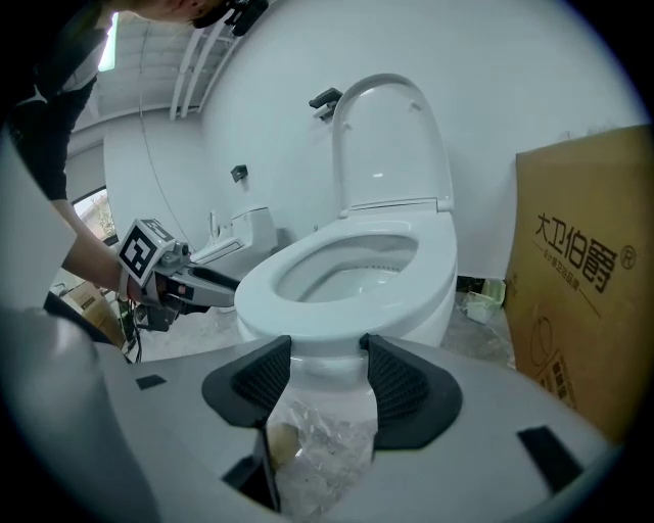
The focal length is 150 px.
more distant of the seat at [306, 313] / pixel [335, 265]	pixel [335, 265]
foreground pick, pixel [280, 363] vs pixel [262, 147]	pixel [280, 363]
closest to lens, pixel [371, 212] or pixel [296, 238]	pixel [371, 212]
pixel [461, 210] z distance from camera (inches)	21.1
depth at pixel [239, 146] (inches)	48.4
